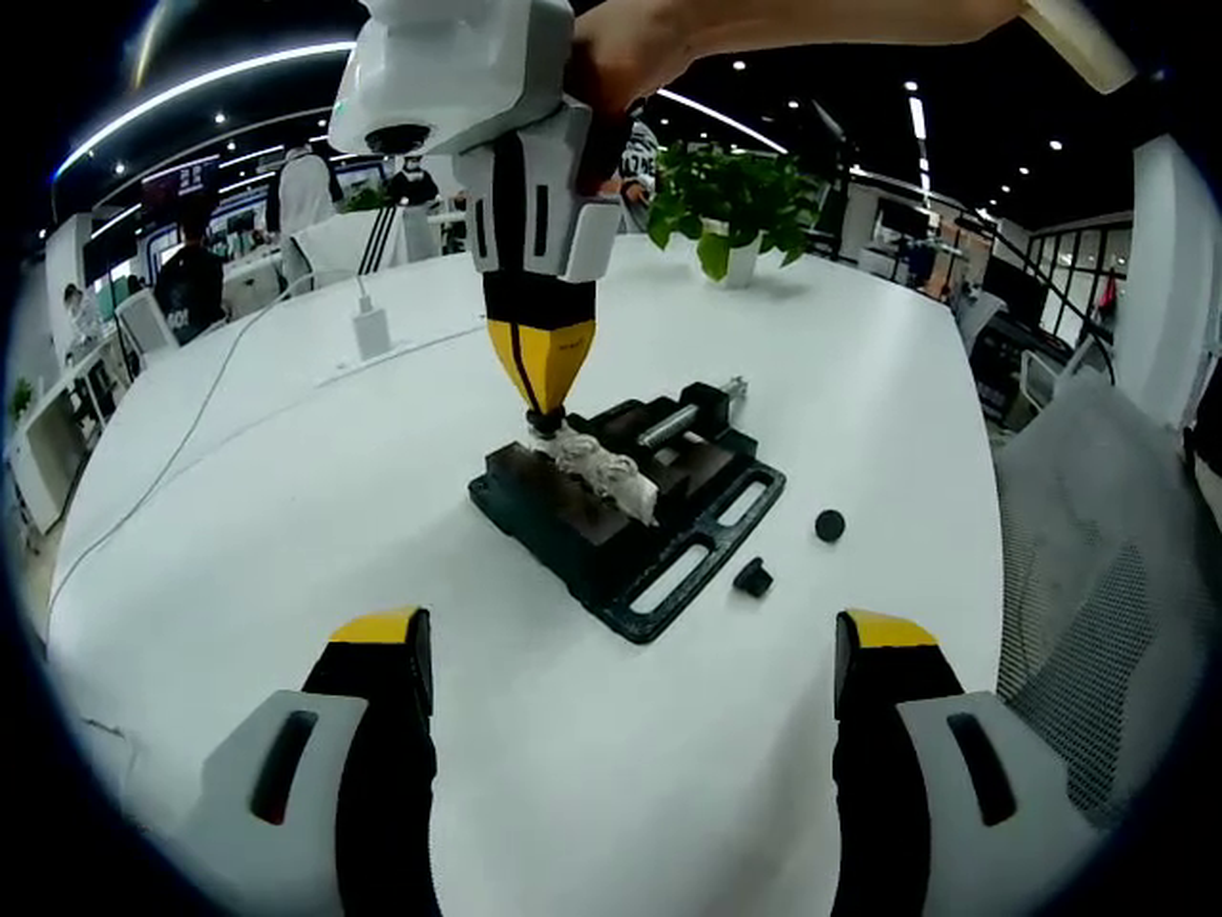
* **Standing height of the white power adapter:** 62 mm
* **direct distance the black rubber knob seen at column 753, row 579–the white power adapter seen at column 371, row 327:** 419 mm
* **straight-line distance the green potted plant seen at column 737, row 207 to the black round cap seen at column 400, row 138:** 679 mm
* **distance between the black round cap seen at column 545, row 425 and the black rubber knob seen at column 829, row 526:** 166 mm
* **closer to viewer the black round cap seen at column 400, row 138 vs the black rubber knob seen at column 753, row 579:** the black round cap
